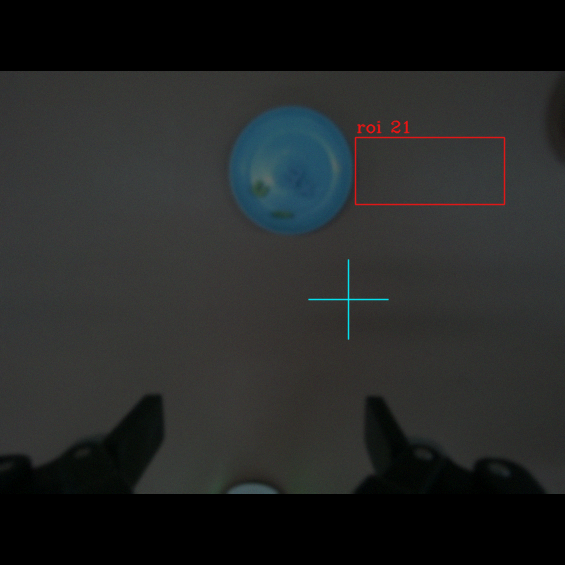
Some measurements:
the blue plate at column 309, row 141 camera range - 55.9 centimetres
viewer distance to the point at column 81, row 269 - 62.1 centimetres
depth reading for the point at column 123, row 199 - 59.4 centimetres
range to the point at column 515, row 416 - 65.5 centimetres
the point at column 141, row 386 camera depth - 66.5 centimetres
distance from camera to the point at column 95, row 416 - 68.1 centimetres
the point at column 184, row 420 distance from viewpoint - 67.8 centimetres
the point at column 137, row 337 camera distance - 64.5 centimetres
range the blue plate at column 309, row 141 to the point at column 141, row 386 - 54.8 centimetres
